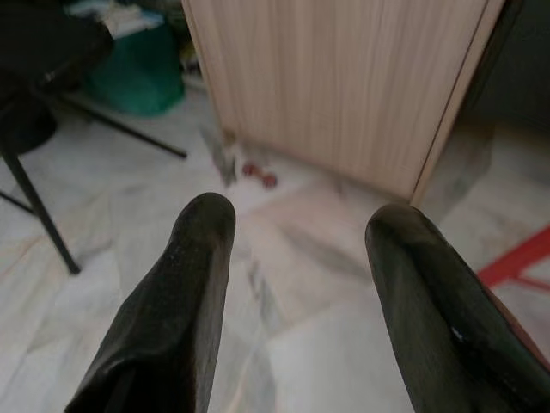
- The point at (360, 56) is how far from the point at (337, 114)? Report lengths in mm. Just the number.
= 149
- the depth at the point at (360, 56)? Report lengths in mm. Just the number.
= 611
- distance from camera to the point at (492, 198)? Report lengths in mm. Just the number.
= 909
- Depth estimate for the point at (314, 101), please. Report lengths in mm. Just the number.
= 750
